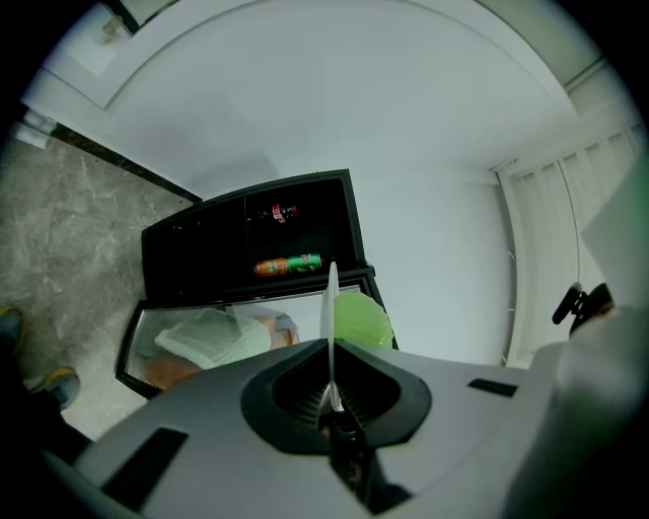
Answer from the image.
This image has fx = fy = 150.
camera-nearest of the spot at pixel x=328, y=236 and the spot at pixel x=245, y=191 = The spot at pixel x=245, y=191.
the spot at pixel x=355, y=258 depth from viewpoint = 46.3 cm.
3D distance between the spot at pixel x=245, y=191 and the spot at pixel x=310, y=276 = 37.5 cm.
